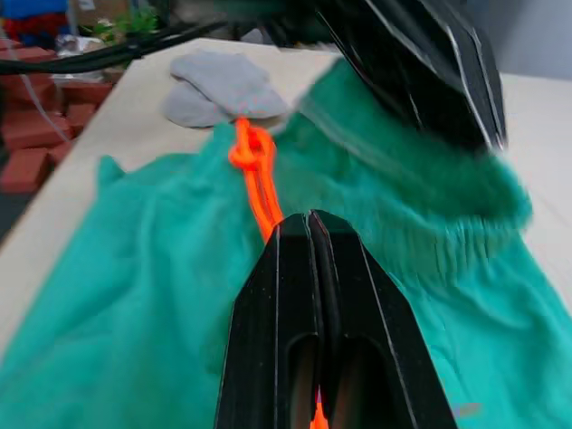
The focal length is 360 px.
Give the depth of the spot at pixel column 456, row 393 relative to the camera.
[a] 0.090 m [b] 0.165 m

b

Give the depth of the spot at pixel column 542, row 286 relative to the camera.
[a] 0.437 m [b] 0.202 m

b

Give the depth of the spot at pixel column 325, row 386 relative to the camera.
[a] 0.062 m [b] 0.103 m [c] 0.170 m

a

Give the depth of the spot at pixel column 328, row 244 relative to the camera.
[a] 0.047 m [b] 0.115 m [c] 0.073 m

c

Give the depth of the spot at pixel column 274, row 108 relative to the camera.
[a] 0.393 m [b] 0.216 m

a

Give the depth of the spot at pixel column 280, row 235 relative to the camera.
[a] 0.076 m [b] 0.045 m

a

